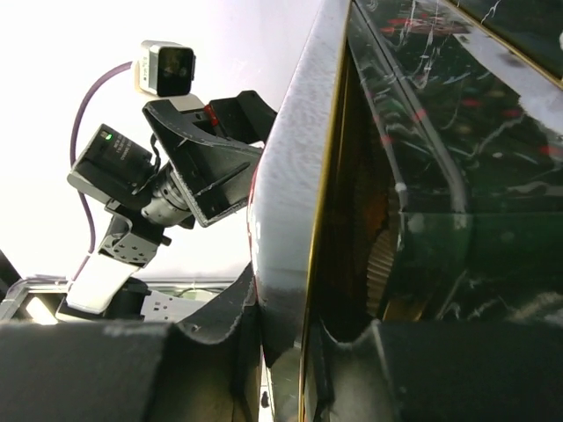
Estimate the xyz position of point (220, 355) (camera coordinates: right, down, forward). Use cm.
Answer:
(-1.2, 2.6, 6.2)

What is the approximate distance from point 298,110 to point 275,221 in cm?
3.8

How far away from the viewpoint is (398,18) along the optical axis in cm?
14.8

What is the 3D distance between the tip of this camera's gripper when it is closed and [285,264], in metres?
0.06

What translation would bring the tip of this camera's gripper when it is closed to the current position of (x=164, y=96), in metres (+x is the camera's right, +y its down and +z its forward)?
(-0.104, -0.123, 0.151)

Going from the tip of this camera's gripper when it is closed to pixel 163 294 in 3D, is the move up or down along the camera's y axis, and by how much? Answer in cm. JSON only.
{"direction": "down", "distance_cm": 11.9}

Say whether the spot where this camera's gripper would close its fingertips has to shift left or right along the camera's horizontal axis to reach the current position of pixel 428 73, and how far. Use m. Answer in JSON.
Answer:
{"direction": "right", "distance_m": 0.046}

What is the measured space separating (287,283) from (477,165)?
0.166 feet

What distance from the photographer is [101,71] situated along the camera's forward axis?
63.3 centimetres

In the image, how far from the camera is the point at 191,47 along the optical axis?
1.966 feet

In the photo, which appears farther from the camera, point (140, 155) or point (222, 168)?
point (140, 155)

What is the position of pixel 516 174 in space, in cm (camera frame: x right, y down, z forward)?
(4.7, -0.8, 6.9)

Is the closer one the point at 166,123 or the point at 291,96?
the point at 291,96

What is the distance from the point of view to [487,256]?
0.212 feet

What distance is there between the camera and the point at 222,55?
1.995ft

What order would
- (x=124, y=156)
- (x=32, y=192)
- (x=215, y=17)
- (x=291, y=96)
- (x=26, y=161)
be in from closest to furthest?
(x=291, y=96) < (x=124, y=156) < (x=215, y=17) < (x=26, y=161) < (x=32, y=192)

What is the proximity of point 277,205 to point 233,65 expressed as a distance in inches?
23.80

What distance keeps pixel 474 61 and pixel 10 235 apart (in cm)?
116.5

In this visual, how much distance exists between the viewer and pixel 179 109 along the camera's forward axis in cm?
29.6

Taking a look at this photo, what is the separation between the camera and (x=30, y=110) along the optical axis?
0.69 meters

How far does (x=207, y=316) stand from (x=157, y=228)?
325mm

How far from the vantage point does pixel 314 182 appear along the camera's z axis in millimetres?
87

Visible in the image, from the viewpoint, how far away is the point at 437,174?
0.231ft

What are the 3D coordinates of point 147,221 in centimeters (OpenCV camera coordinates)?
(-15.0, 0.8, 37.5)

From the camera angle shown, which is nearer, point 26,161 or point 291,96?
point 291,96

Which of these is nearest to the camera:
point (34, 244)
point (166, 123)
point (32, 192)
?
point (166, 123)

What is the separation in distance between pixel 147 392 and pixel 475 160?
0.07 m
